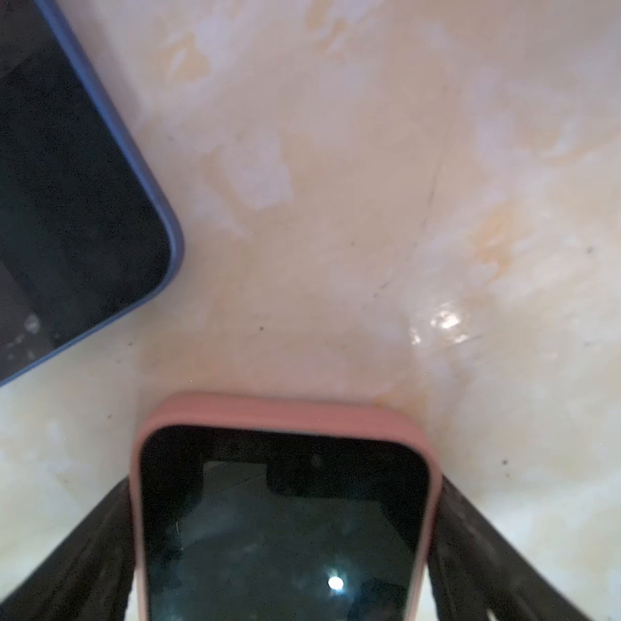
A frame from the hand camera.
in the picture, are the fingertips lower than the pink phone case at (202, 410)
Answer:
Yes.
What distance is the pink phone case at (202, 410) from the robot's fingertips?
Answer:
About 1.5 in from the pink phone case at (202, 410).
